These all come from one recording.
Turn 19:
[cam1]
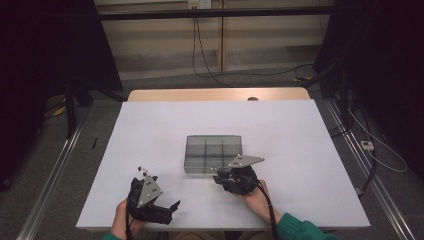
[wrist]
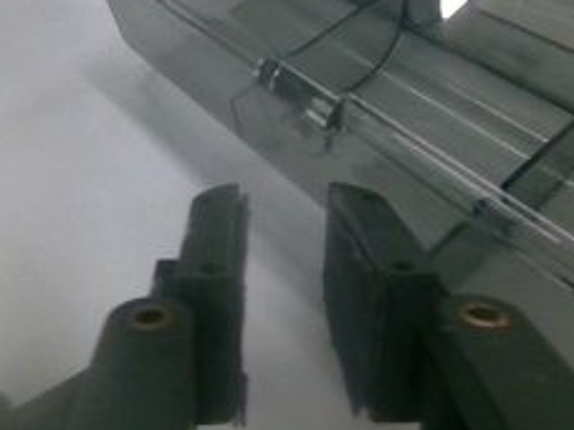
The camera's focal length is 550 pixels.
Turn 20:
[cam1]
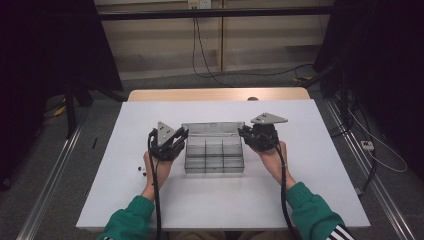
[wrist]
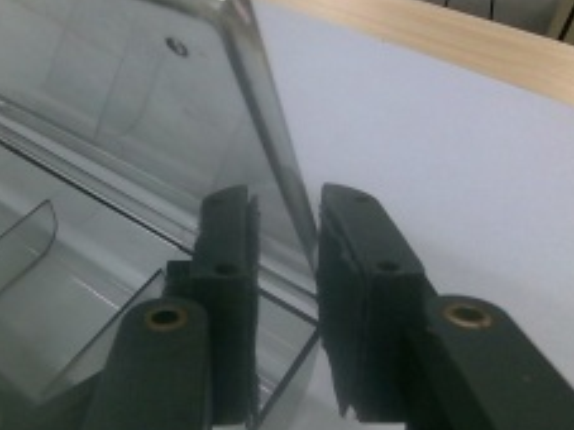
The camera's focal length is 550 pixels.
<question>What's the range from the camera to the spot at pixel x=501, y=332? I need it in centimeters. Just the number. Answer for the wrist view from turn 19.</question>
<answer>6.4</answer>
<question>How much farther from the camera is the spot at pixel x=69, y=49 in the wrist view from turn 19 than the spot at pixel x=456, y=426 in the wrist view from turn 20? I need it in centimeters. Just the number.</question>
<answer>13.0</answer>
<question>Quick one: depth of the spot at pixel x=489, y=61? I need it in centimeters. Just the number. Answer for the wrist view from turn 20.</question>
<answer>36.9</answer>
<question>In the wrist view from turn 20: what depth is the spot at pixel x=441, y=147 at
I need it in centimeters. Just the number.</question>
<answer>27.8</answer>
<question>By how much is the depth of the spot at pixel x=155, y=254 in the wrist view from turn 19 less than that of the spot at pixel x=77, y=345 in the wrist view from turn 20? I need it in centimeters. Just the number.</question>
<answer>5.7</answer>
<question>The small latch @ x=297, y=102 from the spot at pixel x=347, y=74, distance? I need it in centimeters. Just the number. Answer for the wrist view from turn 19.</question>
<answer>6.8</answer>
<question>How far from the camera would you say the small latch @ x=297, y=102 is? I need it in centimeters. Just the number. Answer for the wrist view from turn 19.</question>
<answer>10.2</answer>
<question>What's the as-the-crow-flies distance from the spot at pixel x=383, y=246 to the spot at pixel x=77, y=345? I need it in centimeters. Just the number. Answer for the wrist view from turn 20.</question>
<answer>15.0</answer>
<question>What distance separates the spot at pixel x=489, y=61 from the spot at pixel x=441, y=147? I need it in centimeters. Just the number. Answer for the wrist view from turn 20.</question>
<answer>12.6</answer>
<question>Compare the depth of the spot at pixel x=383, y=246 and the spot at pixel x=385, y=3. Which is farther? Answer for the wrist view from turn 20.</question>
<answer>spot at pixel x=385, y=3</answer>
